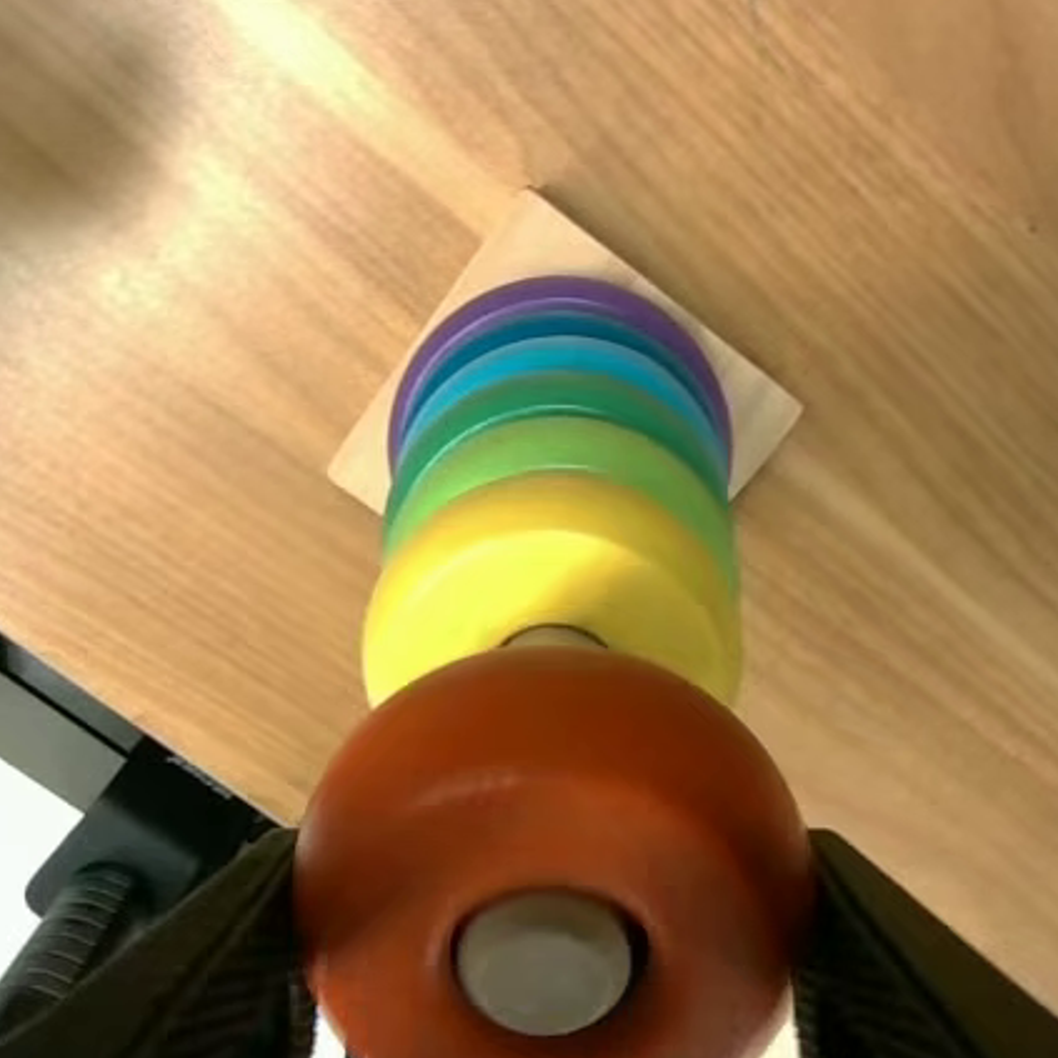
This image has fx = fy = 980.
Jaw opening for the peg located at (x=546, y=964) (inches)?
0.5 in.
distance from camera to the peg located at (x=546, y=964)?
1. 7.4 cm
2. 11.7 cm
1.
